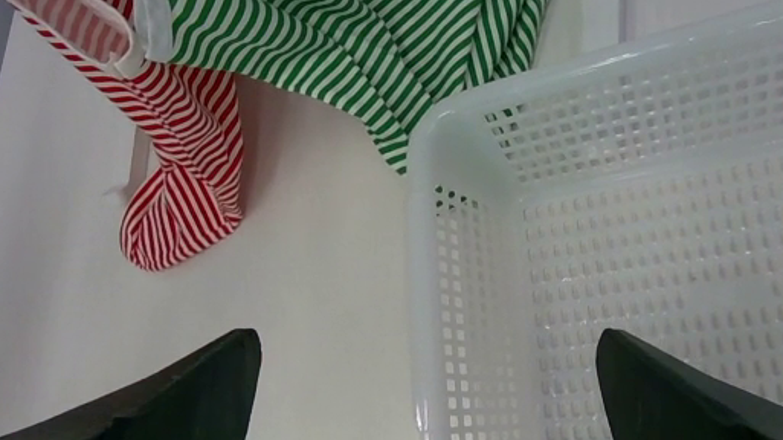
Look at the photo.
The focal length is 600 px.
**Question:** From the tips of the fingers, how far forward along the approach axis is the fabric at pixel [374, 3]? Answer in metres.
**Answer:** 0.359

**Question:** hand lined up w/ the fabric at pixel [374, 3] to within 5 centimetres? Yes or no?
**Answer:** no

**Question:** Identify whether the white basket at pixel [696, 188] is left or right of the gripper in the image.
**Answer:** right

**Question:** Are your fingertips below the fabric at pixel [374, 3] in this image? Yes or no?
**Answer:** yes

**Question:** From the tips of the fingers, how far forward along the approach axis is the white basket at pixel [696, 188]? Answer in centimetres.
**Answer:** 21.7

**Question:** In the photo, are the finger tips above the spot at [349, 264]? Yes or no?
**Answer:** no

